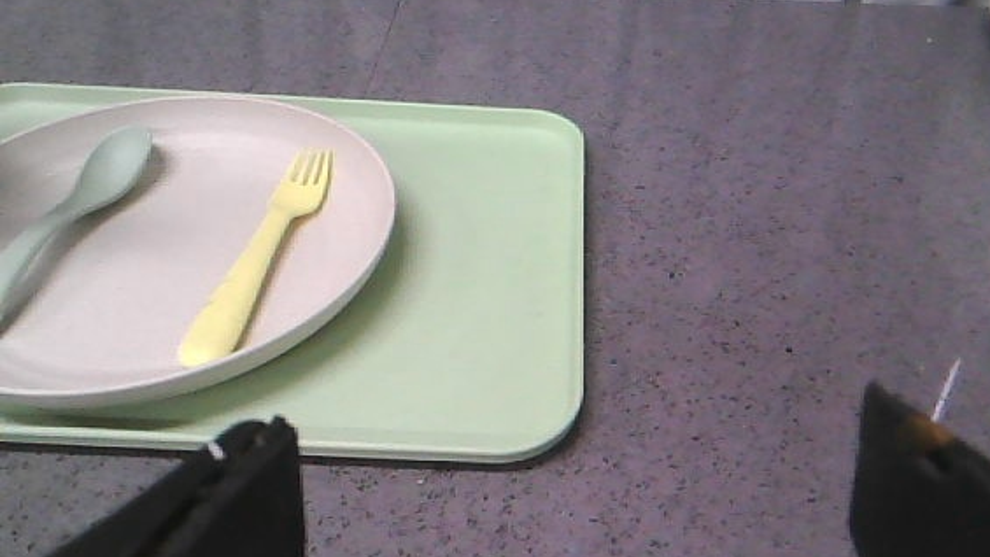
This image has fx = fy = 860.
Operator: Want the plate near x=123, y=284 closer to the image centre? Push it from which side, left or right?
Robot: left
Operator: Which image direction, left or right, takes a centred tool toward the plate near x=123, y=284?
Robot: left
